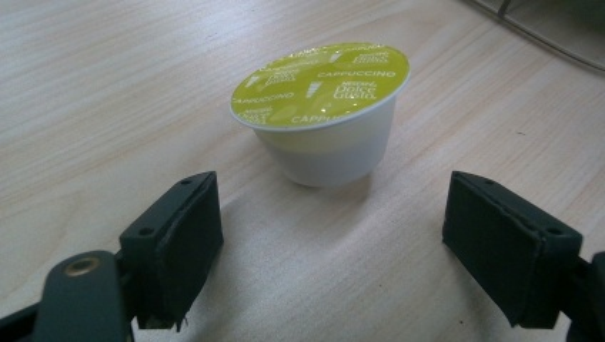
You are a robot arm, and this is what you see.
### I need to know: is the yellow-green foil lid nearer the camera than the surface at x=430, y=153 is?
Yes.

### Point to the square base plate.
Can't see any square base plate.

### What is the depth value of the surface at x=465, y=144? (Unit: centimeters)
~12.4 centimeters.

